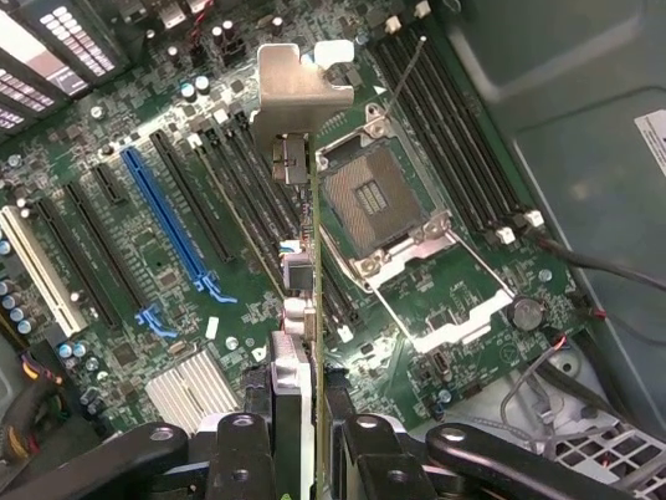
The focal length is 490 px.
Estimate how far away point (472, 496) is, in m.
0.10
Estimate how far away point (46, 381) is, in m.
0.25
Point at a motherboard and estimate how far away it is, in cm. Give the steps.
Position in the image: (145, 209)
Endpoints: (62, 359), (486, 113)
Span in the image = sqrt((486 - 62)^2 + (359 - 113)^2) = 490 px
Actual span ≈ 30.4 cm
Depth = focal length * actual span / span in the image = 490 * 30.4 / 490 = 30.4 cm
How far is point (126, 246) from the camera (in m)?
0.30
